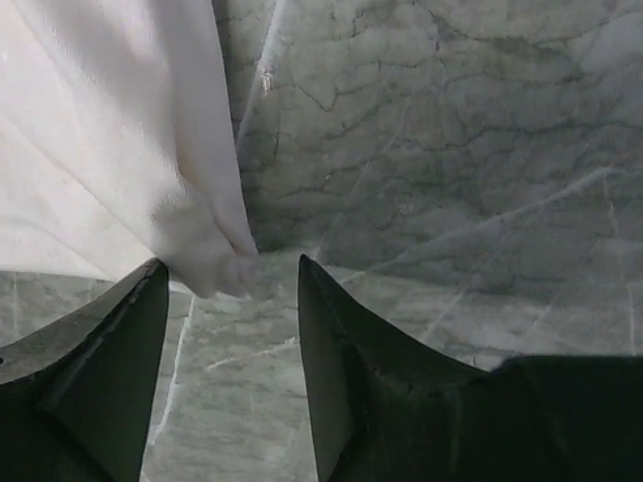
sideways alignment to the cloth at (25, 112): 5.9 cm left.
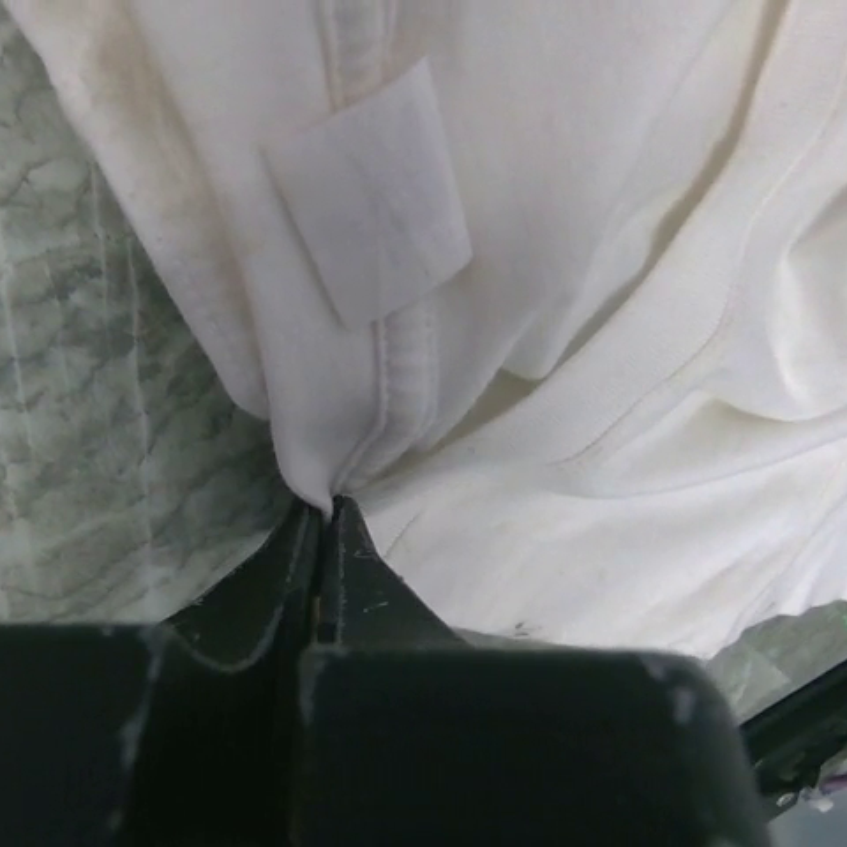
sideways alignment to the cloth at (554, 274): 4.0 cm right.
